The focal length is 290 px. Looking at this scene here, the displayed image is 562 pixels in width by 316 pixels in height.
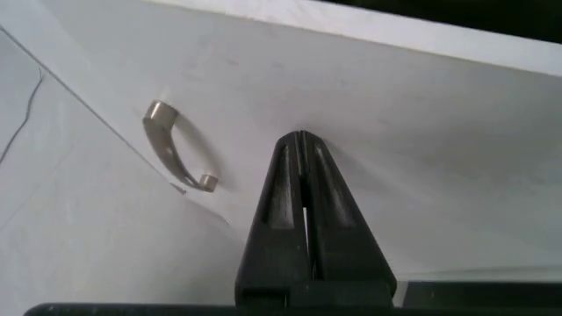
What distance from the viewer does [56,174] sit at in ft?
3.201

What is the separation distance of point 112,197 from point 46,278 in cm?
29.8

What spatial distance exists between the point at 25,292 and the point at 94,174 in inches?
15.34

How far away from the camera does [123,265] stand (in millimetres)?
856

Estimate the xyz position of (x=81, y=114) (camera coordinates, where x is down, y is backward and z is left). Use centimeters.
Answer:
(-14.6, -105.8, 72.2)

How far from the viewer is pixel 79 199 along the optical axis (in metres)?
0.934

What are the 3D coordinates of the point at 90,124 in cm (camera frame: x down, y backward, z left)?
(-10.9, -104.3, 68.0)

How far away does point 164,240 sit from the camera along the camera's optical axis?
0.871m

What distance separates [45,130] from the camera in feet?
3.441

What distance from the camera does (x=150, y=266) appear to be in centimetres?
85.0

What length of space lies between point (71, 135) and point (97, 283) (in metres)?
0.529

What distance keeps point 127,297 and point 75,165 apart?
0.485m

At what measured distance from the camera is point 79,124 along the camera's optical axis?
1.047m

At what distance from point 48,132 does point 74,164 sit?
0.183 meters

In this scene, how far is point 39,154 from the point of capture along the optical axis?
1011 millimetres

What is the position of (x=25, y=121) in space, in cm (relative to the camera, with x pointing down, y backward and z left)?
(-12.0, -106.9, 93.5)

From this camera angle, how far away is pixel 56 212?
92.5cm

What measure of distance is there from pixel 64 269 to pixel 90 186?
0.848 feet
